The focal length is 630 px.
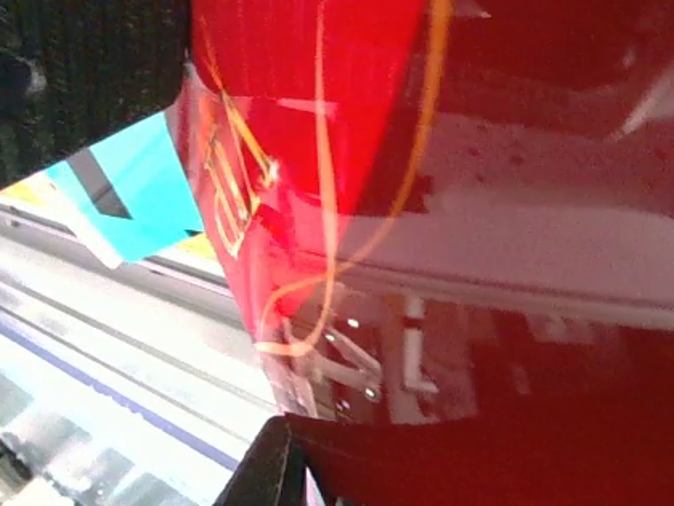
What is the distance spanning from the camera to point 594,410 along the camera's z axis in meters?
0.067

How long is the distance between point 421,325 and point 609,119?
3.0 centimetres

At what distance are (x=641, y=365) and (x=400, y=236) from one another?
0.027 meters

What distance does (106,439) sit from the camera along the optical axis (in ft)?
1.030

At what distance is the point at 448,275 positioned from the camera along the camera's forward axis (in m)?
0.068

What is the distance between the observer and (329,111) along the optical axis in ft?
0.212

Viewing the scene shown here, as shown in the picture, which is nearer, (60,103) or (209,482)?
(60,103)

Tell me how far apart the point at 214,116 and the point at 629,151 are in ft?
0.149

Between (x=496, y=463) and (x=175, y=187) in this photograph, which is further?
(x=175, y=187)

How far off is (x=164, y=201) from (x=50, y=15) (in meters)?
0.061

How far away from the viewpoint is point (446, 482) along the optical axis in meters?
0.079

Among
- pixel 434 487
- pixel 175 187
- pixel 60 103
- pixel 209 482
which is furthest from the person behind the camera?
pixel 209 482

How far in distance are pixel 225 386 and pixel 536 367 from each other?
117 mm

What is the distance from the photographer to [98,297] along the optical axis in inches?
7.61

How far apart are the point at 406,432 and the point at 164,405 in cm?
16.1

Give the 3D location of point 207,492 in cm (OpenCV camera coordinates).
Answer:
(-5.3, 9.7, 25.9)

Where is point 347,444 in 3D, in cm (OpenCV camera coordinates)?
(0.1, 2.5, 8.4)

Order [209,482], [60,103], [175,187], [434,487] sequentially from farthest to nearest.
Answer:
[209,482]
[175,187]
[434,487]
[60,103]

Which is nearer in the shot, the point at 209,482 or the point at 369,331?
the point at 369,331

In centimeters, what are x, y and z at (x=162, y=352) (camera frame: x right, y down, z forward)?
(-5.1, 2.9, 18.5)

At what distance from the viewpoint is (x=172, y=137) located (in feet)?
0.301

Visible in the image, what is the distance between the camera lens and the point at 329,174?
0.069 m

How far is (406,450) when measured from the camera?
8.1 centimetres
